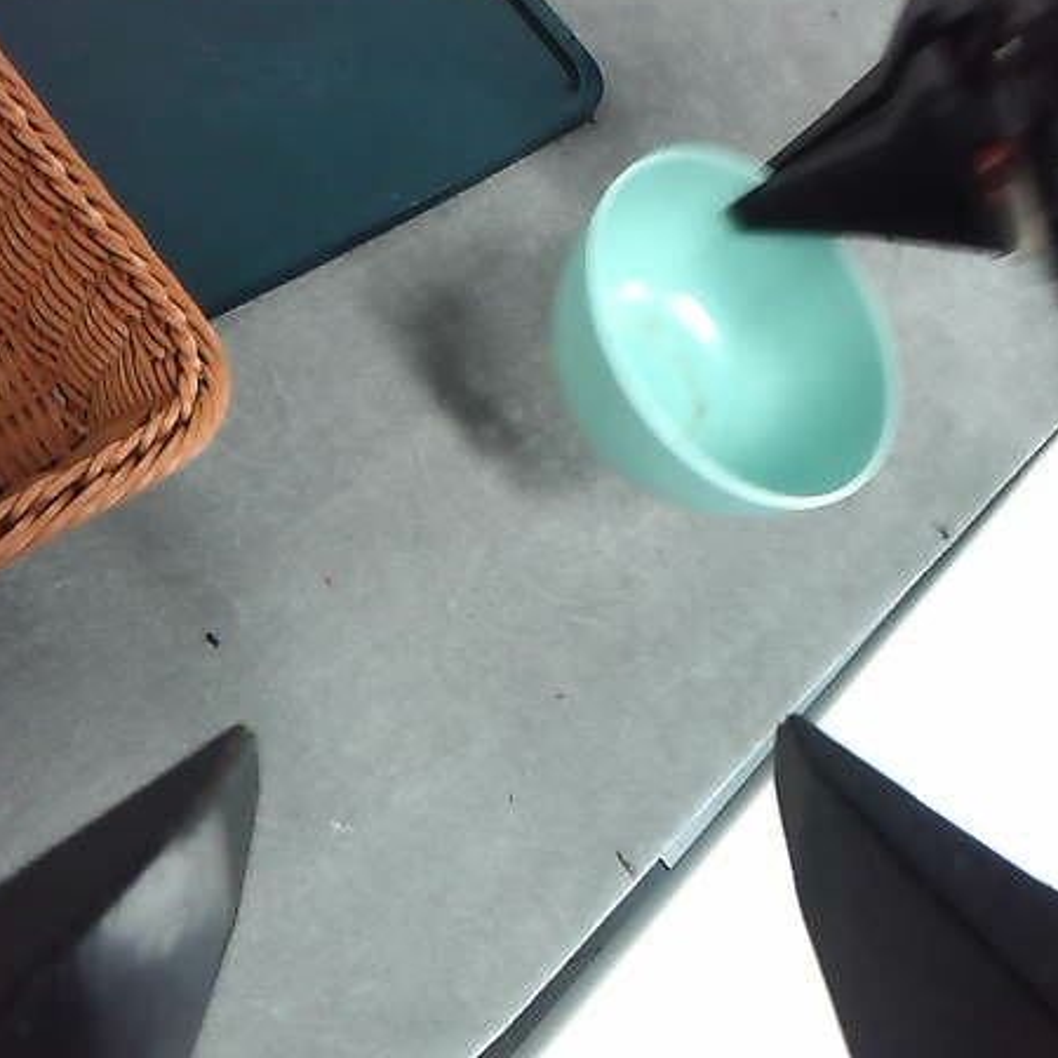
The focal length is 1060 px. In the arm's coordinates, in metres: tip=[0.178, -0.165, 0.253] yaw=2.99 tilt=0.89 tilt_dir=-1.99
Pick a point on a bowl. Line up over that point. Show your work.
Bowl: at (725, 363)
Going straight down, the gripper lands at: (285, 946)
Gap right in the image ~ 0.140 m
Gap up in the image ~ 0.204 m
Image right, in the arm's axes = (cos(yaw), sin(yaw)) = (cos(2.99), sin(2.99)) = (-0.989, 0.151)
Image up, in the arm's axes = (-sin(yaw), cos(yaw)) = (-0.151, -0.989)
Move = gap right * image right + gap up * image up = 0.140 * (-0.989, 0.151) + 0.204 * (-0.151, -0.989) = (-0.169, -0.181) m
Target = tip + move = (0.178, -0.165) + (-0.169, -0.181) = (0.009, -0.346) m
Distance to move = sqrt((-0.169)**2 + (-0.181)**2) = 0.248 m
Lined up to begin with (within 0.02 m)? 0.248 >= 0.02, so no
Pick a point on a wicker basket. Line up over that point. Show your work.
Wicker basket: at (57, 363)
Going straight down, the gripper lands at: (285, 946)
Gap right in the image ~ -0.092 m
Gap up in the image ~ 0.168 m
Image right, in the arm's axes = (cos(yaw), sin(yaw)) = (cos(2.99), sin(2.99)) = (-0.989, 0.151)
Image up, in the arm's axes = (-sin(yaw), cos(yaw)) = (-0.151, -0.989)
Move = gap right * image right + gap up * image up = -0.092 * (-0.989, 0.151) + 0.168 * (-0.151, -0.989) = (0.066, -0.180) m
Target = tip + move = (0.178, -0.165) + (0.066, -0.180) = (0.244, -0.345) m
Distance to move = sqrt(0.066**2 + (-0.180)**2) = 0.192 m
Lined up to begin with (within 0.02 m)? 0.192 >= 0.02, so no
